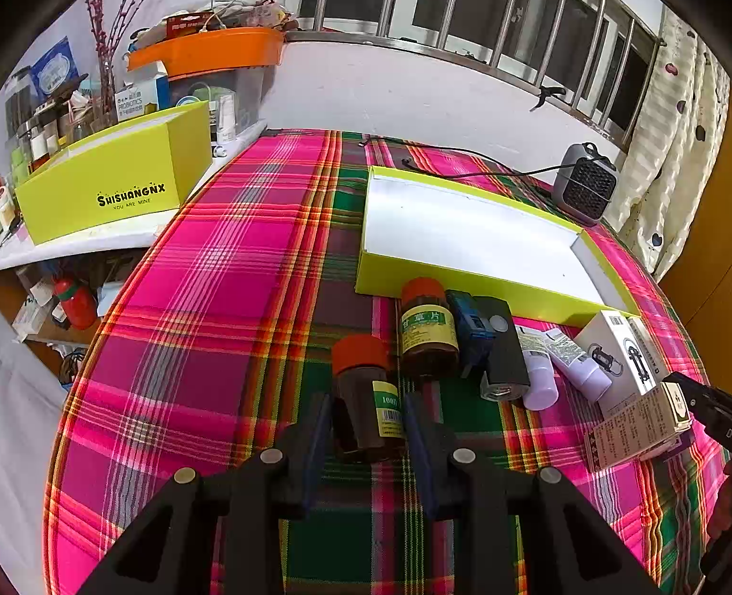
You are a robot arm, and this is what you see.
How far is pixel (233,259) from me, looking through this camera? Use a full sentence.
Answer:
Pixel (233,259) sits 20.5 cm from the camera.
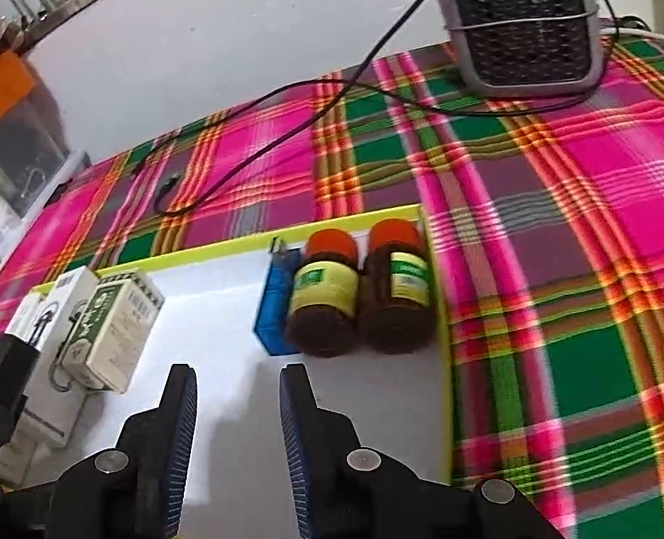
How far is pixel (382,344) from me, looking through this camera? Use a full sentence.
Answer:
Pixel (382,344) sits 18.3 cm from the camera.
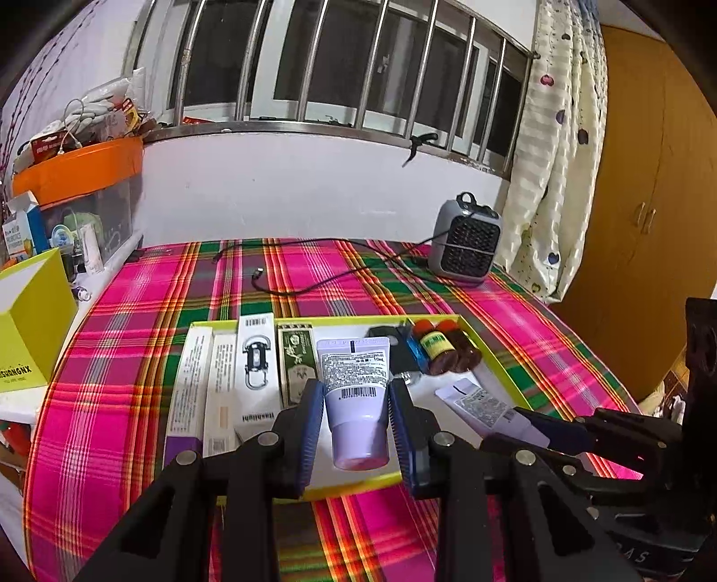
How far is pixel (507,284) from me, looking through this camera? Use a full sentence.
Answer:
Pixel (507,284) sits 49.2 cm from the camera.
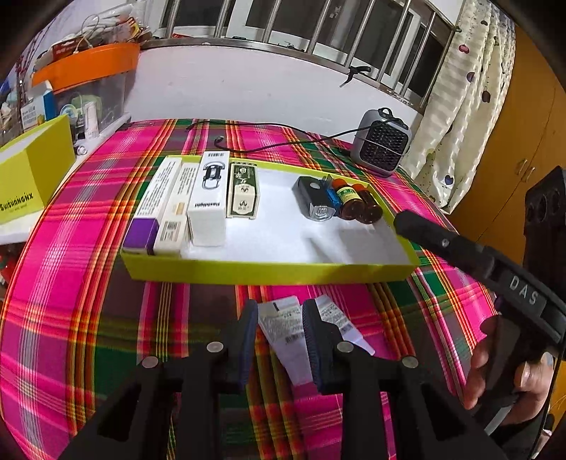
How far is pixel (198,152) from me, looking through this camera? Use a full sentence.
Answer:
Pixel (198,152) sits 29.8 cm from the camera.
